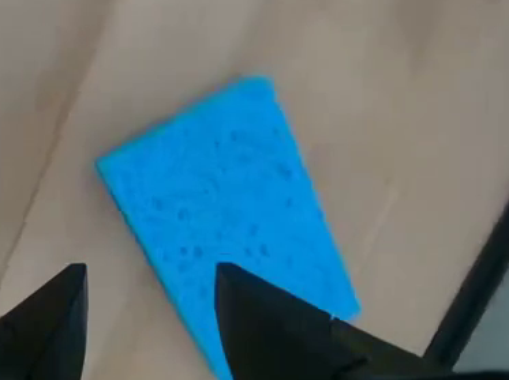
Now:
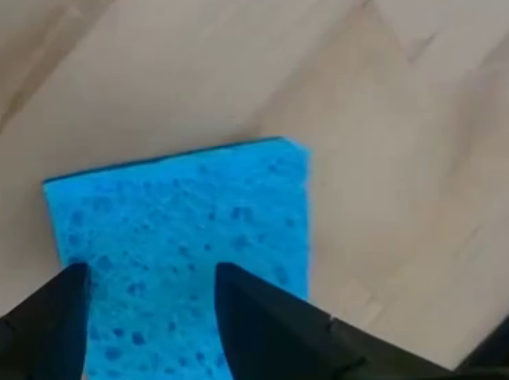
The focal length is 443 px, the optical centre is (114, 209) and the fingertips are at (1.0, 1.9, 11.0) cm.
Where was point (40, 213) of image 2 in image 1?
[100, 183]
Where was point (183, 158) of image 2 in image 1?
[186, 113]
